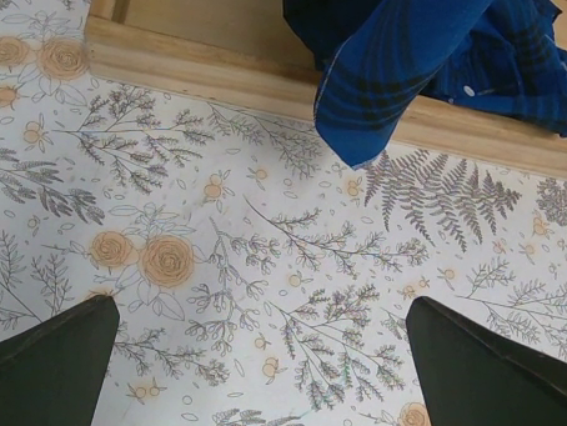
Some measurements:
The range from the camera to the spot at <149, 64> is 366 millimetres.
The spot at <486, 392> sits 96 millimetres from the camera.
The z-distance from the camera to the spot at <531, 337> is 405 millimetres.
